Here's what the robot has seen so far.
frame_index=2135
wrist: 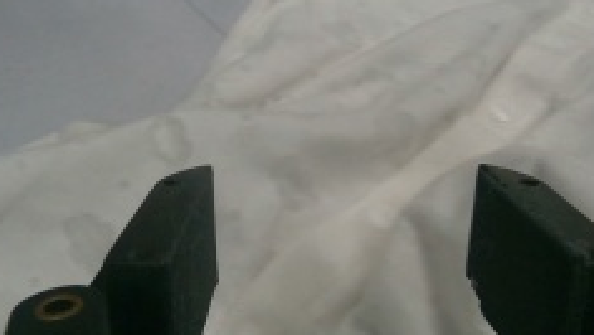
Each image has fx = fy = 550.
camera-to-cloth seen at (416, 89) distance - 190 millimeters
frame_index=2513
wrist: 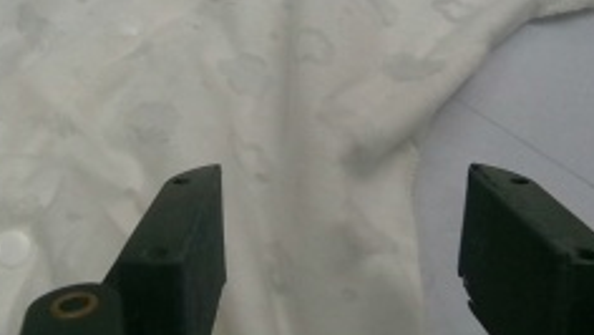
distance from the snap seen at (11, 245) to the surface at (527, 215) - 125 millimeters
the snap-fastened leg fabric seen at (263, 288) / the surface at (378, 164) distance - 51 millimeters
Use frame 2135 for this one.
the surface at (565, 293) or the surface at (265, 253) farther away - the surface at (265, 253)
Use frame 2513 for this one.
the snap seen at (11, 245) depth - 141 millimeters
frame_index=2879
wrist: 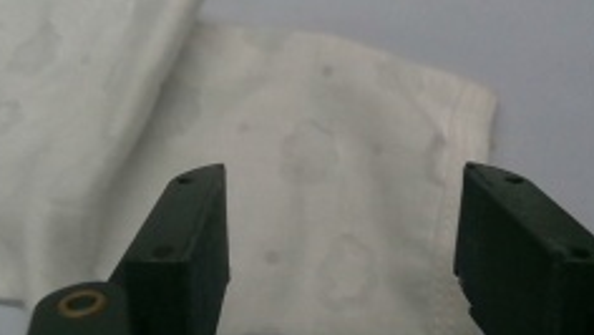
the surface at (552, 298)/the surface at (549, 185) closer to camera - the surface at (552, 298)
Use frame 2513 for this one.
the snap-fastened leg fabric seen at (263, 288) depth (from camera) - 143 millimeters
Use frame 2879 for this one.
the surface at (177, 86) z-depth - 157 millimeters
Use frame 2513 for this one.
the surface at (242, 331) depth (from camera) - 137 millimeters
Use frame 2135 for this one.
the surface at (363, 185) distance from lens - 178 millimeters
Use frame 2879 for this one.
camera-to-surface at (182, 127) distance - 150 millimeters
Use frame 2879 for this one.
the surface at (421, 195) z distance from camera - 136 millimeters
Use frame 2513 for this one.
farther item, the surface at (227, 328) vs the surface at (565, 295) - the surface at (227, 328)
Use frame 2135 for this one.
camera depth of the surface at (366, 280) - 164 millimeters
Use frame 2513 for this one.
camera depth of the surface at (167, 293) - 70 millimeters
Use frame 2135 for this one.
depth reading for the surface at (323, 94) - 200 millimeters
